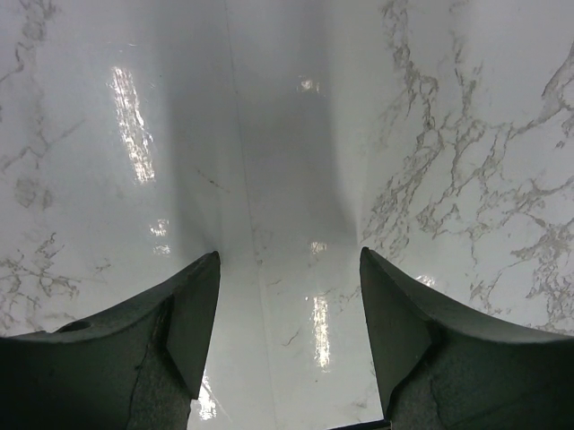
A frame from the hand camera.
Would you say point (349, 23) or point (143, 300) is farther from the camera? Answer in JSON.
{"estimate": "point (349, 23)"}

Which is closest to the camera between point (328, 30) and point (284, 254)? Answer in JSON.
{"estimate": "point (328, 30)"}

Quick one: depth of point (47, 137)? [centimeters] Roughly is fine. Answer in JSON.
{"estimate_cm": 12}

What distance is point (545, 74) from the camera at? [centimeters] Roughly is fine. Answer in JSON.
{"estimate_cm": 14}

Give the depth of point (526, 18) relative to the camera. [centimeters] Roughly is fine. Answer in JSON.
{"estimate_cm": 13}

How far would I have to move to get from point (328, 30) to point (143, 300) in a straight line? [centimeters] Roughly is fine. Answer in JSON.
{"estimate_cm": 11}

